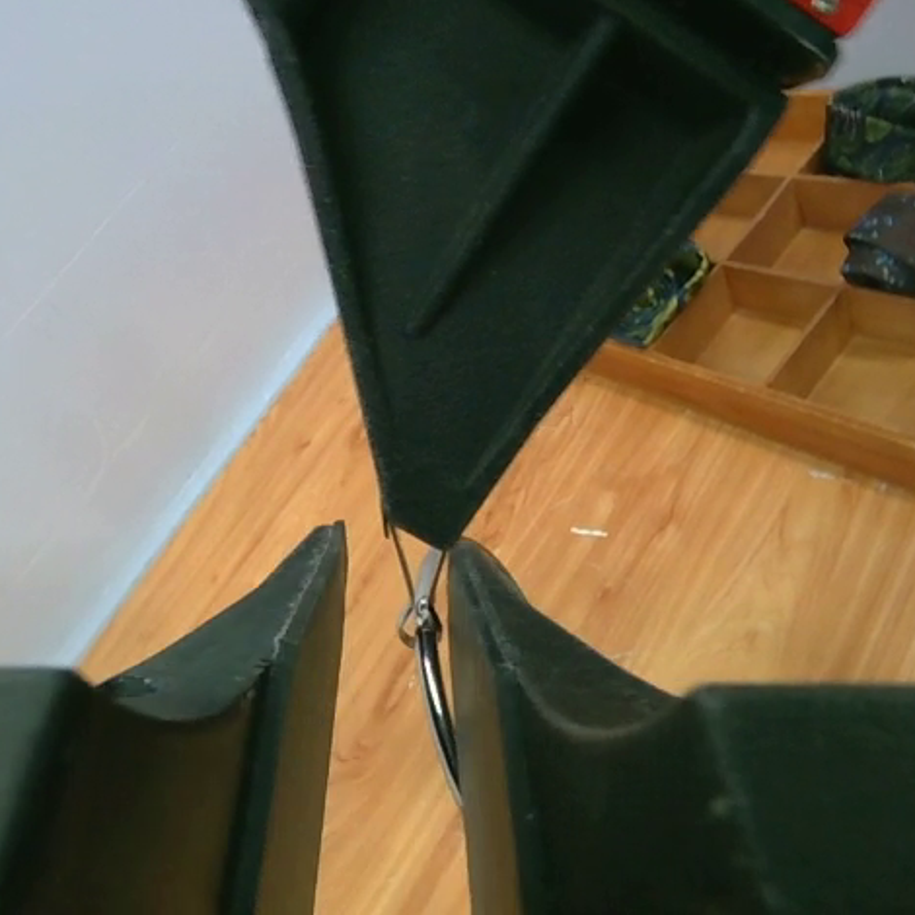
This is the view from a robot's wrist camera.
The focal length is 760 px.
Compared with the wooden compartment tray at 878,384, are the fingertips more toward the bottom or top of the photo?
Bottom.
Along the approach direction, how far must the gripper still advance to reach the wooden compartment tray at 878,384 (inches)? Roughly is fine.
10 in.
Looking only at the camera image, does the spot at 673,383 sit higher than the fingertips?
Yes.
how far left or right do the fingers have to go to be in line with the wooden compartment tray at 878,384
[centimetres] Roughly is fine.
29 cm right.
